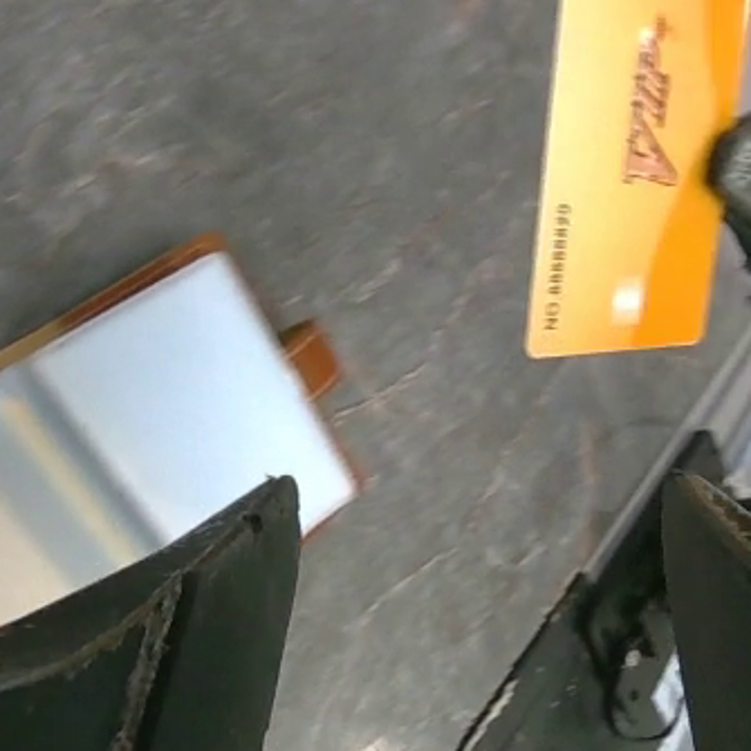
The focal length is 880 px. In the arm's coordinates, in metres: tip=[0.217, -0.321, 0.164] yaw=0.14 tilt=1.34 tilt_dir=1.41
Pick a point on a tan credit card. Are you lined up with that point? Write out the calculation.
Tan credit card: pixel (653, 14)
Spot straight below the gripper: (52, 574)
Gap right in the image ≈ 0.016 m
Gap up in the image ≈ 0.096 m
Image right, in the arm's axes = (cos(yaw), sin(yaw)) = (cos(0.14), sin(0.14)) = (0.990, 0.140)
Image up, in the arm's axes = (-sin(yaw), cos(yaw)) = (-0.140, 0.990)
Move = gap right · image right + gap up · image up = 0.016 · (0.990, 0.140) + 0.096 · (-0.140, 0.990) = (0.002, 0.097) m
Goal = tip + move = (0.217, -0.321) + (0.002, 0.097) = (0.219, -0.224) m
Length of the move = √(0.002² + 0.097²) = 0.097 m
Lined up (within 0.02 m)? 0.097 ≥ 0.02, so no
